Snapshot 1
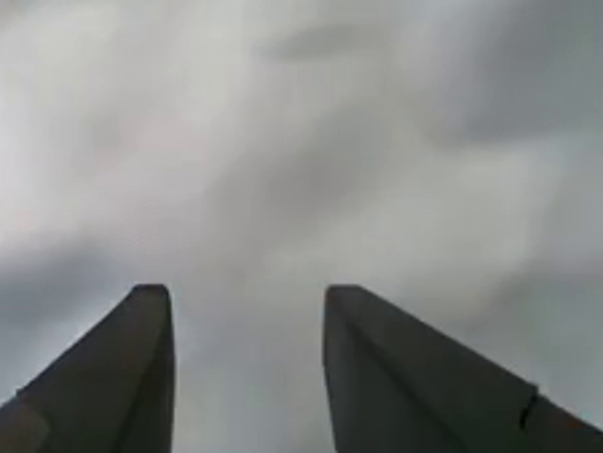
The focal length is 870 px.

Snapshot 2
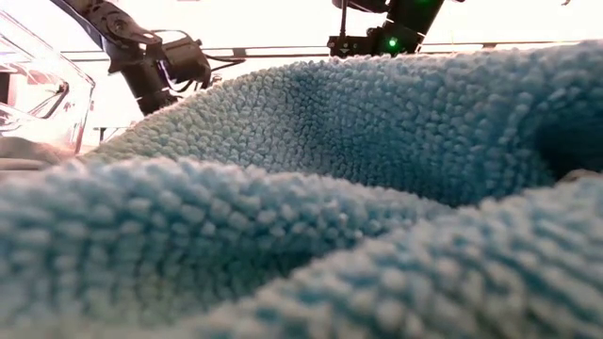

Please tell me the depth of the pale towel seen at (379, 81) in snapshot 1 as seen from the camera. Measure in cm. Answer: About 14.7 cm.
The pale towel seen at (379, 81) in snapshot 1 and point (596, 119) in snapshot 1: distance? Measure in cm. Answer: About 3.6 cm.
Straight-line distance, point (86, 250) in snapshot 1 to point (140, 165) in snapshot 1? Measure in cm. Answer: About 1.7 cm.
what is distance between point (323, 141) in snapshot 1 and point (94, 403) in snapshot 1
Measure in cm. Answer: About 8.1 cm.
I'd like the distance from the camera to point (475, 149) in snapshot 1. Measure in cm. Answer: About 14.8 cm.
